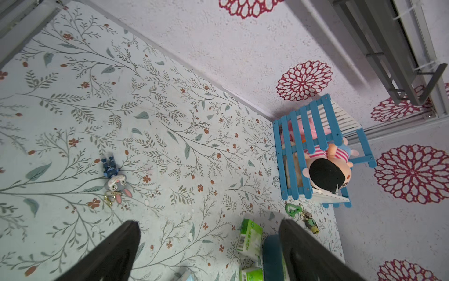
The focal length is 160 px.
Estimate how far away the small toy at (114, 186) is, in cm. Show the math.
Real size ≈ 8.7 cm
Edge pixels: (105, 158), (120, 203)
Size in the image = √((120 - 105)² + (203 - 158)²) = 47 px
Depth = focal length · real size / size in the image = 160 · 8.7 / 47 = 29.6 cm
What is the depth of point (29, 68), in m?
0.28
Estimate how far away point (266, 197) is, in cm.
51.3
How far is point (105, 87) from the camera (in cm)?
33.9
